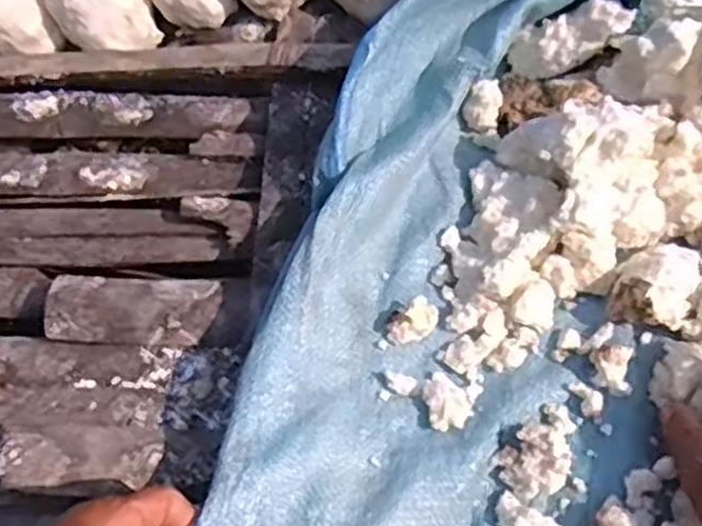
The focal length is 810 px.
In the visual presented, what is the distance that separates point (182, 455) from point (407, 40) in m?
0.322

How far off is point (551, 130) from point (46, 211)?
1.247ft

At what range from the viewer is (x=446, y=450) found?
1.570ft

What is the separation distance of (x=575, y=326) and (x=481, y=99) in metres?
0.179

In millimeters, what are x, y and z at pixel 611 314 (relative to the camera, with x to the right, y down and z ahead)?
(167, 33, 516)

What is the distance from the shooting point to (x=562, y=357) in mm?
515

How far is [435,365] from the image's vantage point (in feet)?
1.687

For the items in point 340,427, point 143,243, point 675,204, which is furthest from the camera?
point 143,243

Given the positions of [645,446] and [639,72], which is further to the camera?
[639,72]

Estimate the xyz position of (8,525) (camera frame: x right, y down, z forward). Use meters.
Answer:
(-0.209, 0.160, 0.498)

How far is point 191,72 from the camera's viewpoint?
0.642m

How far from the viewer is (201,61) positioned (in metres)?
0.638

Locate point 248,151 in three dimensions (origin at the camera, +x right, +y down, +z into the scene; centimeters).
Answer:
(-7.8, -8.6, 61.9)

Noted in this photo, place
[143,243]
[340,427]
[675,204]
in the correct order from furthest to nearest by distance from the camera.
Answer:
[143,243] → [675,204] → [340,427]

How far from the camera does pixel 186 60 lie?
639 millimetres

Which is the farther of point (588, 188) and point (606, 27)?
point (606, 27)

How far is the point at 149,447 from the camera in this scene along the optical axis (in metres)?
0.499

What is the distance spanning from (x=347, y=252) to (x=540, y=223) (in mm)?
130

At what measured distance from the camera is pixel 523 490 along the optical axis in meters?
0.468

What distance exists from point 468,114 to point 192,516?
0.337m

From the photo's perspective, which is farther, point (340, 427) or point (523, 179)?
point (523, 179)

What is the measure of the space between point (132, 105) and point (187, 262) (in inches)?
6.16

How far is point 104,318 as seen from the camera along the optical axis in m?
0.545
